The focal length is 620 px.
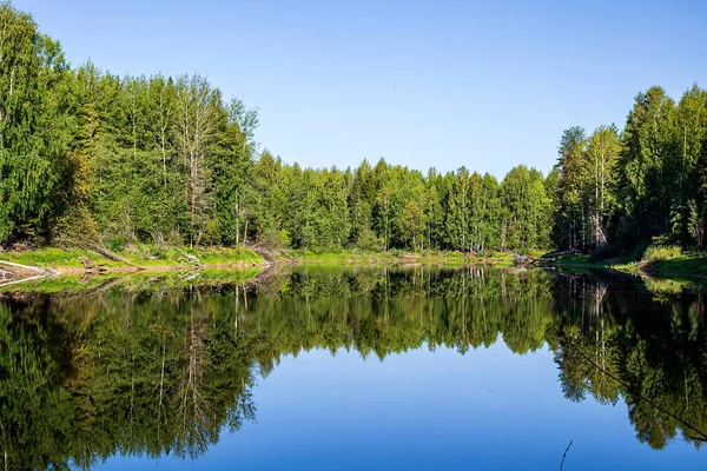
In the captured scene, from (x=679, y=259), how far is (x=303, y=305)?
36896mm

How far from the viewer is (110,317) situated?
24.1m

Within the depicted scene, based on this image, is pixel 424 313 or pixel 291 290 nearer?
pixel 424 313

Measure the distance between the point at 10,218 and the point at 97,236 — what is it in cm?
1004

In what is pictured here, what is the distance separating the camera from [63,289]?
3491cm

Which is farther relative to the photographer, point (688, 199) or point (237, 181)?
point (237, 181)

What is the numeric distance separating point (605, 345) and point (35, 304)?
2292 centimetres

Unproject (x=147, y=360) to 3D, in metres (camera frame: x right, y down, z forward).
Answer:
(-5.34, 3.26, 16.16)

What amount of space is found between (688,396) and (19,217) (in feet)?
144

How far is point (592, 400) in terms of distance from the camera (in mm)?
12961

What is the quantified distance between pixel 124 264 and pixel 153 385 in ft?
147

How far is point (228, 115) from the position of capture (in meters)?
76.5

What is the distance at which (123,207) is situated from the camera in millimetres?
59625

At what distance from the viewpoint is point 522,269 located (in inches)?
2908

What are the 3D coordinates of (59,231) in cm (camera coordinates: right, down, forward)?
(-2370, -33, 5012)

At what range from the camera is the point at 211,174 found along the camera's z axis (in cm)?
7162

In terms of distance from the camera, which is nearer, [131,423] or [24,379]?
[131,423]

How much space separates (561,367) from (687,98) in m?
58.5

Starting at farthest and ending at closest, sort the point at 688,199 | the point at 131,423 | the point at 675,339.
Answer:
the point at 688,199
the point at 675,339
the point at 131,423

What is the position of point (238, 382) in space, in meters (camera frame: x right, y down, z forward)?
(-2.63, 3.36, 14.25)

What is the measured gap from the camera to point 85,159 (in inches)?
2173

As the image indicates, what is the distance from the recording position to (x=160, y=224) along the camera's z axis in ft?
208

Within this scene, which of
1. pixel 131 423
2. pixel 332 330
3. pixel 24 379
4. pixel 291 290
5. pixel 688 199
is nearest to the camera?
pixel 131 423
